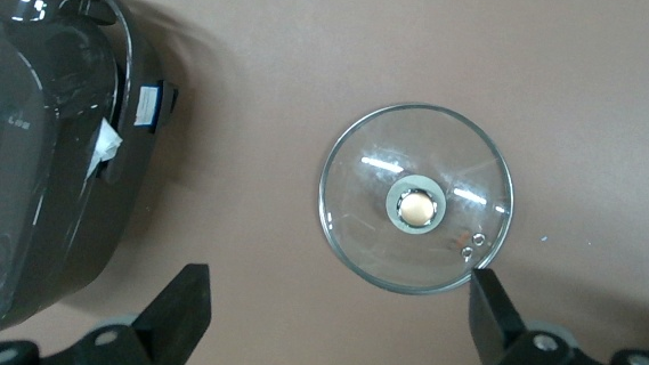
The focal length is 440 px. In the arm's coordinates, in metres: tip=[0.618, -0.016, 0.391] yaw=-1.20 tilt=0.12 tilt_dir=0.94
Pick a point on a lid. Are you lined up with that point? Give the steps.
Lid: at (415, 196)
Where the gripper would land: (382, 177)
Error right in the picture ≈ 0.040 m
Error up in the picture ≈ -0.016 m
Picture right, in the arm's axes = (cos(yaw), sin(yaw)) = (cos(-1.20), sin(-1.20)) = (0.362, -0.932)
Picture up, in the arm's axes = (-sin(yaw), cos(yaw)) = (0.932, 0.362)
Move = error right · picture right + error up · picture up = 0.040 · (0.362, -0.932) + (-0.016) · (0.932, 0.362) = (0.000, -0.043) m
New position = tip + move = (0.618, -0.016) + (0.000, -0.043) = (0.618, -0.059) m
Length of the move = √(0.000² + (-0.043)²) = 0.043 m
Lined up (within 0.02 m)? 0.043 ≥ 0.02, so no
